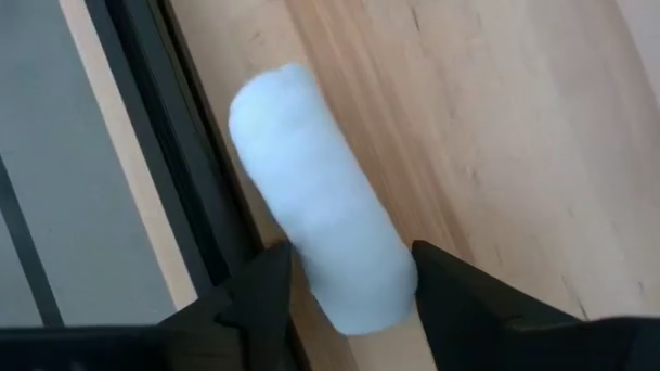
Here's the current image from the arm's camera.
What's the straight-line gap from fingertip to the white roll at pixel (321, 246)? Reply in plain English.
The white roll at pixel (321, 246) is located 1.9 cm from the end effector's fingertips.
